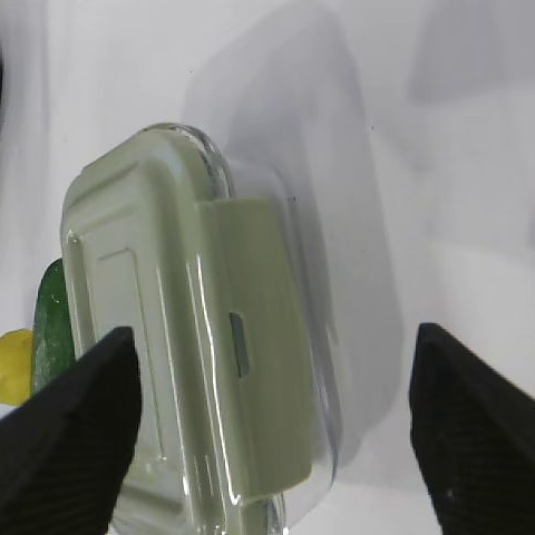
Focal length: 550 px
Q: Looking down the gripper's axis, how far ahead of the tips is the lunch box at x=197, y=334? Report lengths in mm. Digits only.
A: 48
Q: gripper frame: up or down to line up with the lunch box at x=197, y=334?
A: down
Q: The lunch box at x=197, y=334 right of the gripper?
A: No
